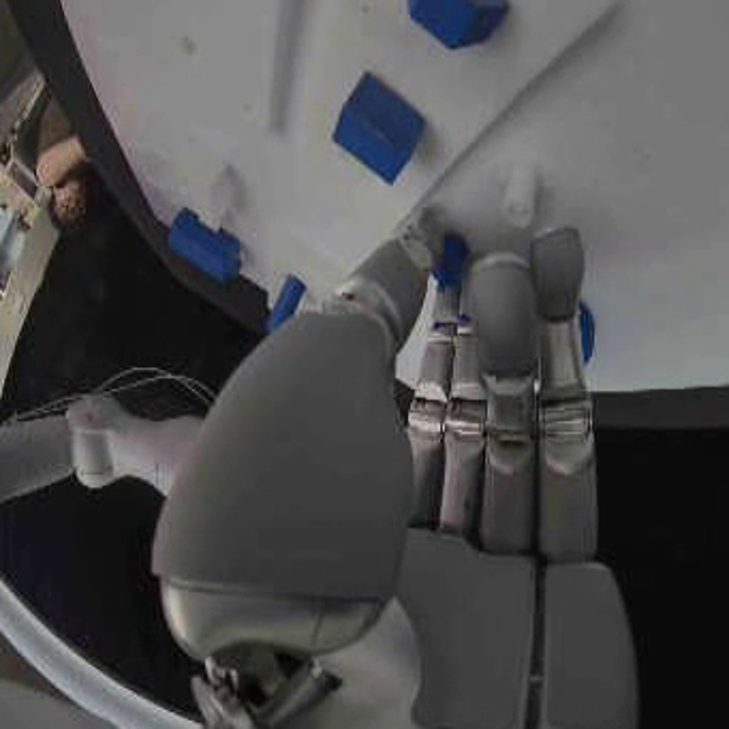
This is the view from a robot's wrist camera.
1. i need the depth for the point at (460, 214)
0.100 m
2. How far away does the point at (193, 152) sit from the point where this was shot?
0.130 m
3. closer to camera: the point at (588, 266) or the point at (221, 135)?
the point at (588, 266)
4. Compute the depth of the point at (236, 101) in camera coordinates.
0.091 m
